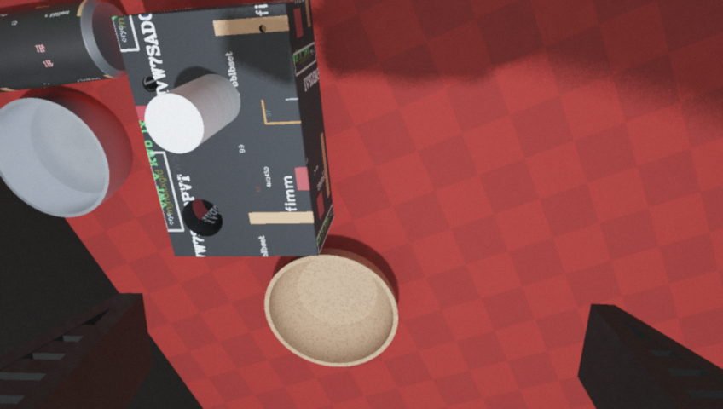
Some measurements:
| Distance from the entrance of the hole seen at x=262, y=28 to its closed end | 5mm |
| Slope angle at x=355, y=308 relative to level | 0 degrees |
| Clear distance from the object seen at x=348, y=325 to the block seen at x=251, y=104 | 14mm |
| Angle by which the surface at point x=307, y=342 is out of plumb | 21 degrees |
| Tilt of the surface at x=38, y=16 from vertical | 42 degrees |
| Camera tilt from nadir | 26 degrees |
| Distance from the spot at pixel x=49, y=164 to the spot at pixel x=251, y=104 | 224mm |
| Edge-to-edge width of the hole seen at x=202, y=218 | 29mm |
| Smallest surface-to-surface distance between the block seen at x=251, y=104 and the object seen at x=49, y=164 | 50mm |
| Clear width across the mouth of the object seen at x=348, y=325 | 102mm |
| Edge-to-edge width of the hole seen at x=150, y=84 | 10mm |
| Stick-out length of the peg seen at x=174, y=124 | 56mm |
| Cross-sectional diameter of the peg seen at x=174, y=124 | 32mm |
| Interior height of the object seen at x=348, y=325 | 31mm |
